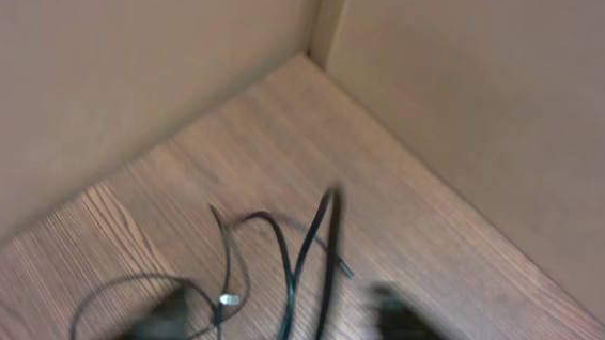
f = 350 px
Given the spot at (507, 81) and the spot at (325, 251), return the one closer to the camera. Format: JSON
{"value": "spot at (507, 81)"}
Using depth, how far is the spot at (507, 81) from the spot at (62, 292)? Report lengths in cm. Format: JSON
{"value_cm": 56.6}
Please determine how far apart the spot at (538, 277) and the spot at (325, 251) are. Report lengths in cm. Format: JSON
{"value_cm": 29.9}
